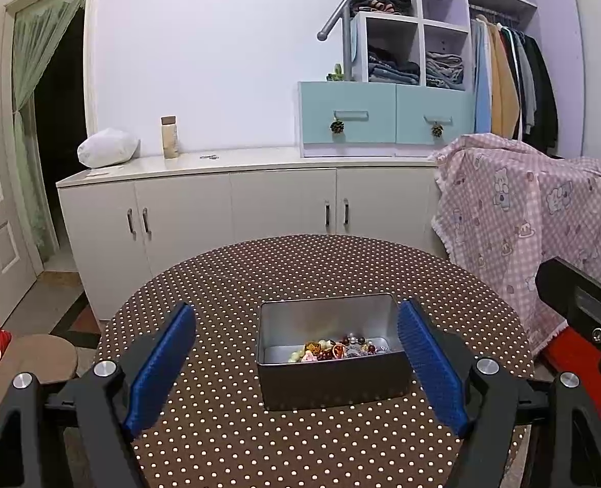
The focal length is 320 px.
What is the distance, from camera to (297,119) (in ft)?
3.943

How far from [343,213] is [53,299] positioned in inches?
69.49

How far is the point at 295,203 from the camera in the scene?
3.640ft

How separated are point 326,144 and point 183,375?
39.33 inches

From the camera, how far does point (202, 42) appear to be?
1.225 meters

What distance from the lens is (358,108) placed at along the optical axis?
3.542ft

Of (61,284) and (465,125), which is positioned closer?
(465,125)

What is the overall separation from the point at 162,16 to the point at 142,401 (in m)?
1.699

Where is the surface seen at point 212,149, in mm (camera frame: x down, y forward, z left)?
(-452, 1443, 424)

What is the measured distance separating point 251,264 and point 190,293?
125mm

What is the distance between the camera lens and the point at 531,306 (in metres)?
0.719

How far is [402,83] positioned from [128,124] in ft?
4.296

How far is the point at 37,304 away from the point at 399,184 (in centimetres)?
209.8

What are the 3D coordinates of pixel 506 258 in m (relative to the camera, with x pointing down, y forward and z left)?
(0.056, 0.816, -0.627)

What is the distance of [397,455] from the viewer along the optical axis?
0.215 meters

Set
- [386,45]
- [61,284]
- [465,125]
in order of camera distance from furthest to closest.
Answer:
[61,284]
[386,45]
[465,125]

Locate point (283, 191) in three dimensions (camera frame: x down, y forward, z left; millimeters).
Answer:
(-183, 1090, 60)

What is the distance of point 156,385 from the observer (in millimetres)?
77

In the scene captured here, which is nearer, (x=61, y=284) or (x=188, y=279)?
(x=188, y=279)

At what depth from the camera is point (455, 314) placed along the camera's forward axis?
38.4 centimetres

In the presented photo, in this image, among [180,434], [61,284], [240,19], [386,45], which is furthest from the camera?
[61,284]

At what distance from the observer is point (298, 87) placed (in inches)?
40.91

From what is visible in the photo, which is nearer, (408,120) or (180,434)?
(180,434)
